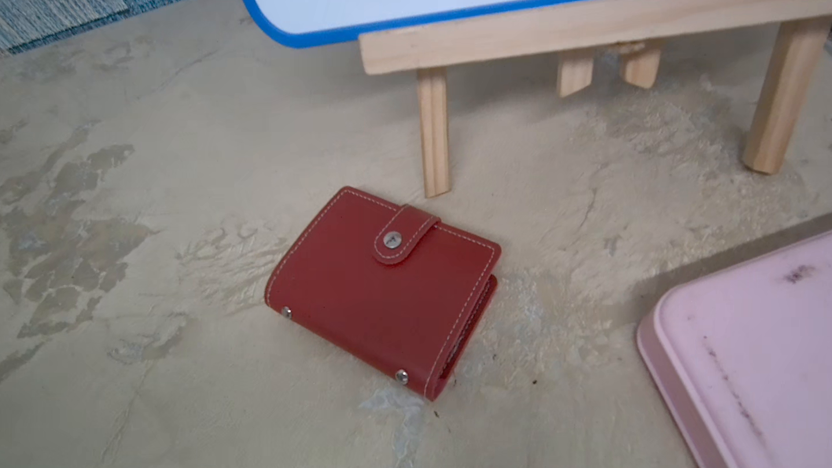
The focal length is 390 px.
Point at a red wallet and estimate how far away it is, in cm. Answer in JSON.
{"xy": [385, 280], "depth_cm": 19.9}
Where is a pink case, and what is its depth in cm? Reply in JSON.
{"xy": [828, 360], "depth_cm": 14.5}
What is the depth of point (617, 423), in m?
0.17
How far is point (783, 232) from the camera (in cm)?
20.1
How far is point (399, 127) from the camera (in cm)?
27.1
